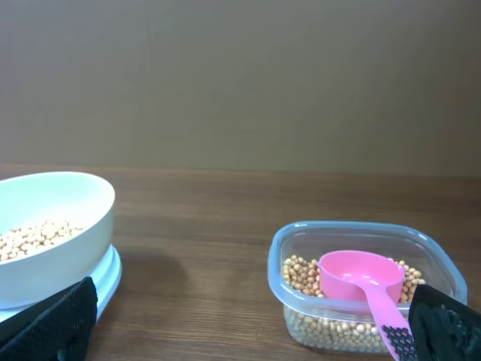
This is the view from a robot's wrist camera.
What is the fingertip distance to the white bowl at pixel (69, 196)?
~35.8 cm.
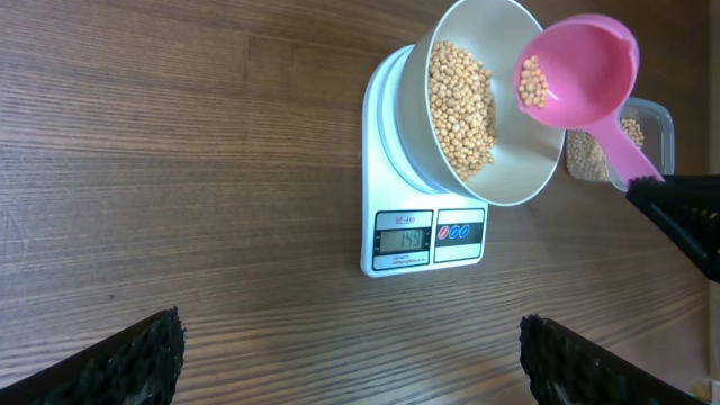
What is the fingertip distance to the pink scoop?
~25.1 cm.
